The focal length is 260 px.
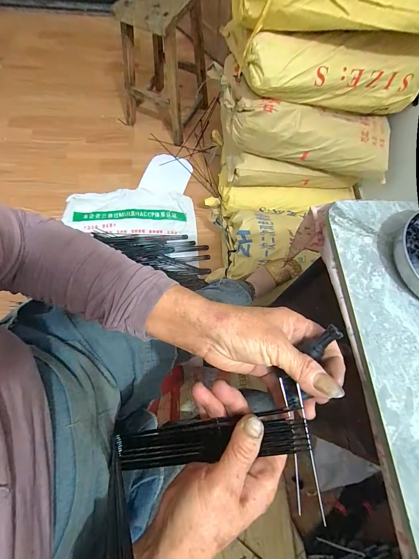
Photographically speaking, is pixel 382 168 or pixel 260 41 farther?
pixel 382 168

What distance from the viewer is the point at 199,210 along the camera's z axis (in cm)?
129.0

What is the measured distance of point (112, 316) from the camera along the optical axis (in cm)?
24.2

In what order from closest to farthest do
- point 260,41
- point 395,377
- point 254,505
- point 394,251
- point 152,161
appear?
1. point 254,505
2. point 395,377
3. point 394,251
4. point 260,41
5. point 152,161

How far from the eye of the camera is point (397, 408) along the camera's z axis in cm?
27.0

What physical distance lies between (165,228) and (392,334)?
1.07 m

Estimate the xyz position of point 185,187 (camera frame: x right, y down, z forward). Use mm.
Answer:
(-124, -475, 1340)

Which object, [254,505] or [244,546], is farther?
[244,546]

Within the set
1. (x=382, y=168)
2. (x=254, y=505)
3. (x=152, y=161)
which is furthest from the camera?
(x=152, y=161)

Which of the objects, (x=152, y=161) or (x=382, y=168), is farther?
(x=152, y=161)

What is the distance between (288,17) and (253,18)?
0.314 ft

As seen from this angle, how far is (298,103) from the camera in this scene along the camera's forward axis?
0.87 meters

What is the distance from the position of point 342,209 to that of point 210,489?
1.164 ft

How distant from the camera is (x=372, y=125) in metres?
1.00

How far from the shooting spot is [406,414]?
10.55 inches

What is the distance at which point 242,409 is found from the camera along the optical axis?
0.23 meters

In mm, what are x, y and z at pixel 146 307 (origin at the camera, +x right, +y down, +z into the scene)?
(-56, 25, 232)

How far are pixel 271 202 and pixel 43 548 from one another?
1.22 meters

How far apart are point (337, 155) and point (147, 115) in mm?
1152

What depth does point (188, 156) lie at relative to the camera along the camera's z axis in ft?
4.81

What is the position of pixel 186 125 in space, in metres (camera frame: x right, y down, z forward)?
(-0.136, -0.916, 1.548)

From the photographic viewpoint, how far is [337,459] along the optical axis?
86.6cm

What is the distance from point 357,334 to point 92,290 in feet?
0.96
